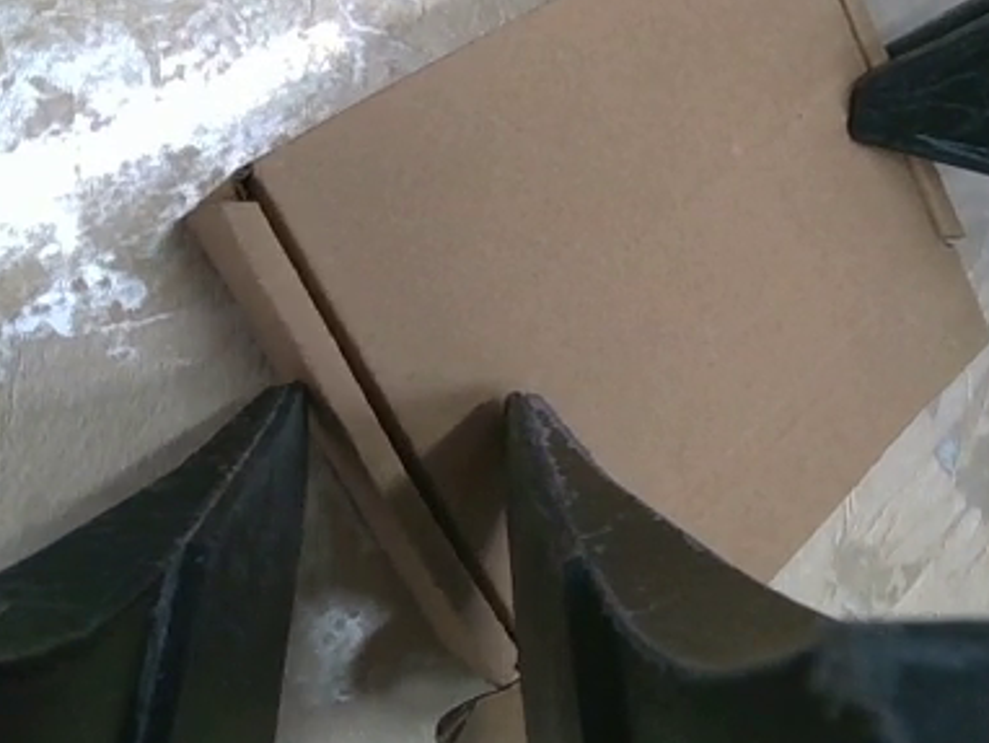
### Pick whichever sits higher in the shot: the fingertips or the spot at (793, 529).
In the shot, the fingertips appear higher than the spot at (793, 529).

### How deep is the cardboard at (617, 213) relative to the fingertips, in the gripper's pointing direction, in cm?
3.2 cm from the fingertips.

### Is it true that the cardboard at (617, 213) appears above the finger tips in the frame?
Yes.

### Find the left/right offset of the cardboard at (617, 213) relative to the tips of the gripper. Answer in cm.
Approximately 3.4 cm to the right.

